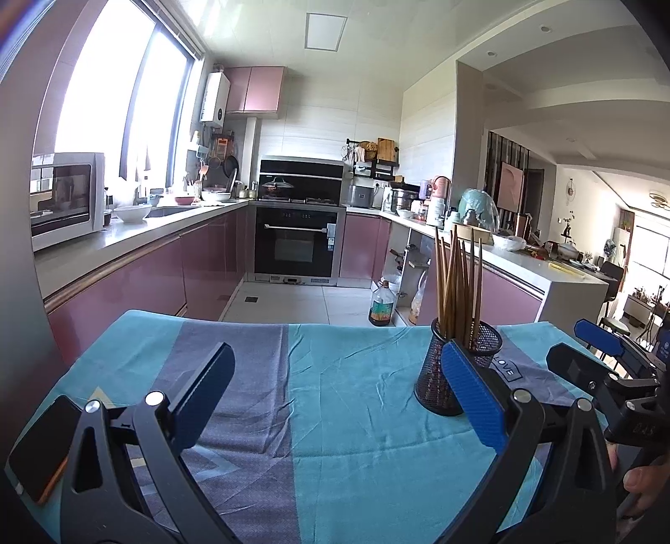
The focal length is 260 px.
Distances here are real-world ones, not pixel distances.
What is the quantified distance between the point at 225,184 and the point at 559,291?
113.38 inches

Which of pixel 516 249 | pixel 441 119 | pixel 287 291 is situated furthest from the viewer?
pixel 287 291

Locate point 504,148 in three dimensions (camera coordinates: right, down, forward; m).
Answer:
(2.472, -1.811, 2.917)

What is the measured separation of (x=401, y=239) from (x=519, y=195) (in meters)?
2.616

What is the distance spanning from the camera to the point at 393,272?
217.4 centimetres

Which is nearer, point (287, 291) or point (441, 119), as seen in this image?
point (441, 119)

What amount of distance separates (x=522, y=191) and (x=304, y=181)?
3.207m

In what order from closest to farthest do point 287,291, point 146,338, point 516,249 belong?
1. point 146,338
2. point 516,249
3. point 287,291

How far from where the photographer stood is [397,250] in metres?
2.143

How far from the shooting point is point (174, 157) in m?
1.817

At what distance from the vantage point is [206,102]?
1.833 meters

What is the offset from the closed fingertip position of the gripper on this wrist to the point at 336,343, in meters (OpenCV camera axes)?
(-0.003, 0.087, 0.288)

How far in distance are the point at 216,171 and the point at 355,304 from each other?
6.527ft

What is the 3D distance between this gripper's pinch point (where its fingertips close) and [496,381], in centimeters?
8.0

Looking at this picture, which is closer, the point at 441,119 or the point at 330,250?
the point at 441,119

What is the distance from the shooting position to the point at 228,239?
175.2cm

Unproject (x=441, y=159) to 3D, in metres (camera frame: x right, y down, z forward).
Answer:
(0.854, -0.922, 1.868)

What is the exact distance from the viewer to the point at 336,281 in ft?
8.643

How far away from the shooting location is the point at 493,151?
114.58 inches

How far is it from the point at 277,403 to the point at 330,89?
3.118 m

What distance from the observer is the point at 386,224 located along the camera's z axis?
93.14 inches

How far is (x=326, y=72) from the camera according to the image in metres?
2.227

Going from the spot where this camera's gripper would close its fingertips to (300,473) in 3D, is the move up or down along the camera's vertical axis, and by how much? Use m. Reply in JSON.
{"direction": "down", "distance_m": 0.164}

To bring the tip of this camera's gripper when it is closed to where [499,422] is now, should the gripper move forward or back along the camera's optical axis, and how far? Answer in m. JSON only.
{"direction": "back", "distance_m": 0.068}

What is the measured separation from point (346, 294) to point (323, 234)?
2.030 ft

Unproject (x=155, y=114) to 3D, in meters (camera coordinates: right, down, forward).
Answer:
(-1.420, -1.220, 1.340)
